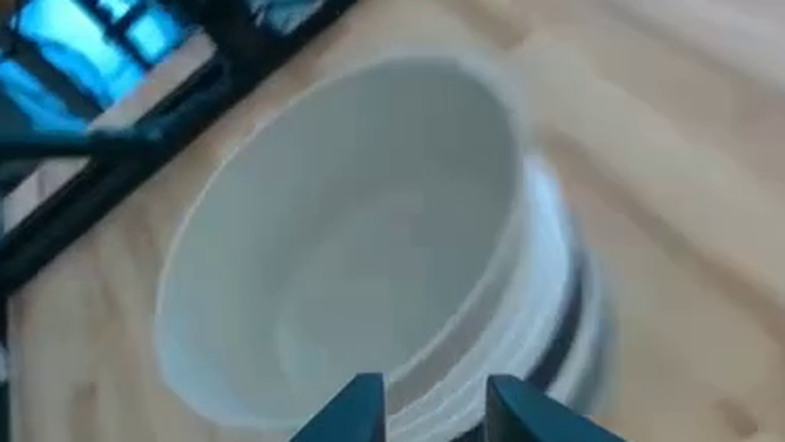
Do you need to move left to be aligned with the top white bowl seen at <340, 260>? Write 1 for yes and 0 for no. 1
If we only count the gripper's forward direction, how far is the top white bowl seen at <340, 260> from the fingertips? 8.5 inches
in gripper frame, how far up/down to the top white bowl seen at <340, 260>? down: 1.9 inches
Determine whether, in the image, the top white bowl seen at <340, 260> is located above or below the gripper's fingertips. above
